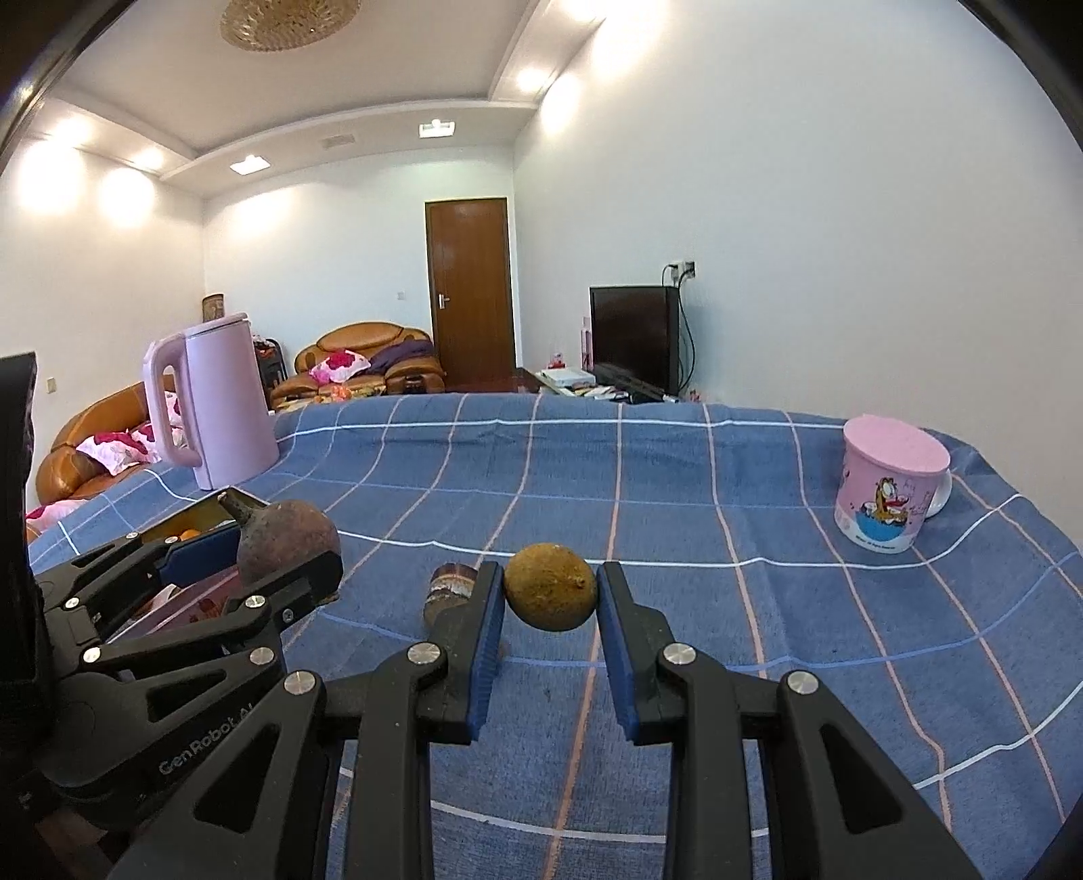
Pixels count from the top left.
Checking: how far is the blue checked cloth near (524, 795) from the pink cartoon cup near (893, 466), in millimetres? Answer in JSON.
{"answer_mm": 302}
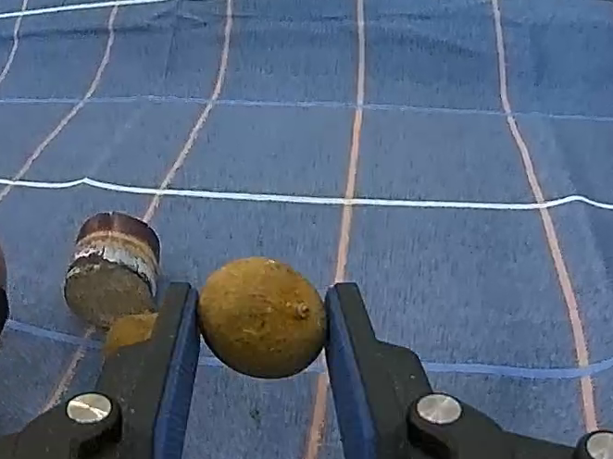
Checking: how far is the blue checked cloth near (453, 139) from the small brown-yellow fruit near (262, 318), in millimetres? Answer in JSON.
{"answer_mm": 213}
